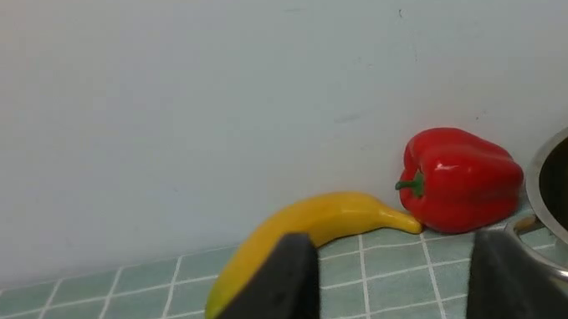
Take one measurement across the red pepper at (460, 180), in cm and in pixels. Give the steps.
True size ≈ 7.9 cm
Edge pixels: (447, 232), (472, 134)
Apparent size = √((472 - 447)² + (232 - 134)²) = 101 px
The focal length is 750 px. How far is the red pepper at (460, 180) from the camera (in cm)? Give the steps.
Distance = focal length × true size / apparent size = 750 × 7.9 / 101 = 58.7 cm
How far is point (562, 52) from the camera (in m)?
0.611
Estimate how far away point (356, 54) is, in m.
0.596
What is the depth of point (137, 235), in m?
0.650
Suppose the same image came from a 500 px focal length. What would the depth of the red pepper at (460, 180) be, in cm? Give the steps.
Distance = focal length × true size / apparent size = 500 × 7.9 / 101 = 39.1 cm
